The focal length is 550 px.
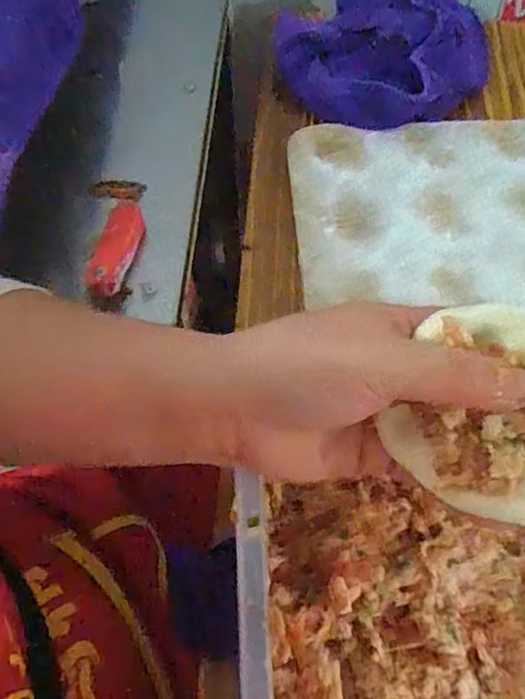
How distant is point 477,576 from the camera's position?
0.281m

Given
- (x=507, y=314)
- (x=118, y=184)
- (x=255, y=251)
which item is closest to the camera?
(x=507, y=314)

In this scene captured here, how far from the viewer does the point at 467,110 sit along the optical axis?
0.530m

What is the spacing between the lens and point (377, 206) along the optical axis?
467mm

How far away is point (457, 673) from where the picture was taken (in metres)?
0.257

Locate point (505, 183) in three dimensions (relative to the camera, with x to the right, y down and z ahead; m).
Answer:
(0.214, -0.147, 0.476)

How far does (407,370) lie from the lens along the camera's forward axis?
19.3 centimetres

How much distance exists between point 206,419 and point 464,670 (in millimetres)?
166

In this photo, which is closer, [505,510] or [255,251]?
[505,510]

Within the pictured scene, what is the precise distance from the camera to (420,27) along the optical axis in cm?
48.0

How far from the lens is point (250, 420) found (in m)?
0.215

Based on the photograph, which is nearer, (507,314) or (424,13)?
(507,314)

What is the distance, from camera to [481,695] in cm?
25.9

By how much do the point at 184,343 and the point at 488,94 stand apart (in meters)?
0.481

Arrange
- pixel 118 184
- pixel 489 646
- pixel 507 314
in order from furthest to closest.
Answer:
pixel 118 184
pixel 489 646
pixel 507 314

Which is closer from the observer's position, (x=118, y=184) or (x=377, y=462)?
(x=377, y=462)

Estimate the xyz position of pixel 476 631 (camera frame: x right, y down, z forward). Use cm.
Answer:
(9.9, 13.0, 26.7)

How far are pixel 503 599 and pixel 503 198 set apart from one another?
1.083ft

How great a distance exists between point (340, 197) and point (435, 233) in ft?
0.282

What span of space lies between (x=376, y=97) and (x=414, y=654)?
0.441 metres

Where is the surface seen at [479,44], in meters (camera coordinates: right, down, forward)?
(0.214, -0.302, 0.524)

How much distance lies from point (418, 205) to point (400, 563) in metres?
0.303

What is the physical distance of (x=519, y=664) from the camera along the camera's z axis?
0.262 metres
